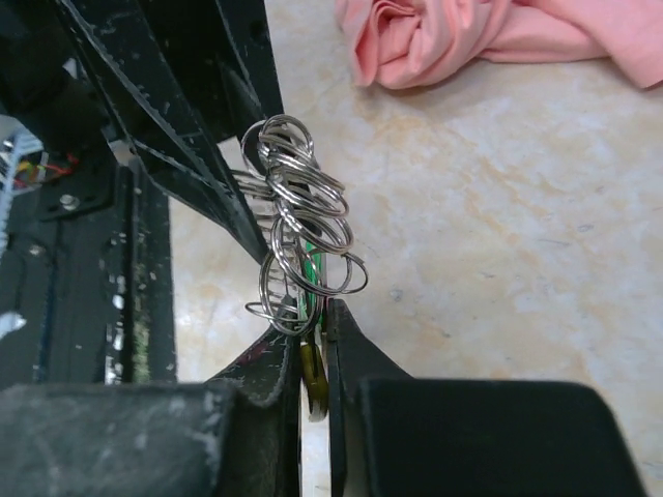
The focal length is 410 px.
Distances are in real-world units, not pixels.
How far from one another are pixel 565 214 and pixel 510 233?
0.143ft

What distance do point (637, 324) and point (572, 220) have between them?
8.2 centimetres

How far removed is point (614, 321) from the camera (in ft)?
0.844

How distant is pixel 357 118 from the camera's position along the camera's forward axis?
0.376 m

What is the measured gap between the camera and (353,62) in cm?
35.7

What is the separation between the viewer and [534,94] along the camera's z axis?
358 mm

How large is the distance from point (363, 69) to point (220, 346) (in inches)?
10.48

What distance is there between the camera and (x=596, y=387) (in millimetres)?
241

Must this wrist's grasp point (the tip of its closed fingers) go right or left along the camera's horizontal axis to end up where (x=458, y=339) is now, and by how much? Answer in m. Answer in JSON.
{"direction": "right", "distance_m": 0.087}

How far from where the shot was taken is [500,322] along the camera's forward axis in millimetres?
268

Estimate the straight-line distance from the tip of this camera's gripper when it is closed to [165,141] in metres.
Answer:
0.098

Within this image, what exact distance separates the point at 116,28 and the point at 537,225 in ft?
0.928

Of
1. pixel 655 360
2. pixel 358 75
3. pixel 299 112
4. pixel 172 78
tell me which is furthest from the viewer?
pixel 299 112

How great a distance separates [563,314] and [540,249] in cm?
4.9

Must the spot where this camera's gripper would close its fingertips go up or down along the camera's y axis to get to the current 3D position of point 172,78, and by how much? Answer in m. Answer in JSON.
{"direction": "up", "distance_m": 0.081}

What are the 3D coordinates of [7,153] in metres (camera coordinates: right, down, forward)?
(-0.339, -0.103, 0.420)

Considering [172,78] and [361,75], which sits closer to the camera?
[172,78]

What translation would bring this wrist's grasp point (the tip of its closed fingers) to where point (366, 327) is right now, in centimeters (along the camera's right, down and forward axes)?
(2.8, 3.2, 13.1)

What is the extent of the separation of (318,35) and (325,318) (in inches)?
16.30

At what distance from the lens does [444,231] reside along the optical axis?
307 mm

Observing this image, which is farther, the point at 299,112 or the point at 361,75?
the point at 299,112

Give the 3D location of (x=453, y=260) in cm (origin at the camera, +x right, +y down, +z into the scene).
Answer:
(8.8, 0.6, 29.4)

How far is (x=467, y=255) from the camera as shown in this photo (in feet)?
0.966

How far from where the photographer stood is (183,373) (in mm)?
285

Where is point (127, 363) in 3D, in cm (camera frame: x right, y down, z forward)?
(-15.2, 8.4, 30.1)

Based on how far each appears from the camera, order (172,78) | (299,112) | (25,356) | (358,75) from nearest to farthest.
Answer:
(172,78) → (25,356) → (358,75) → (299,112)

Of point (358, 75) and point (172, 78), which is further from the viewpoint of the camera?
point (358, 75)
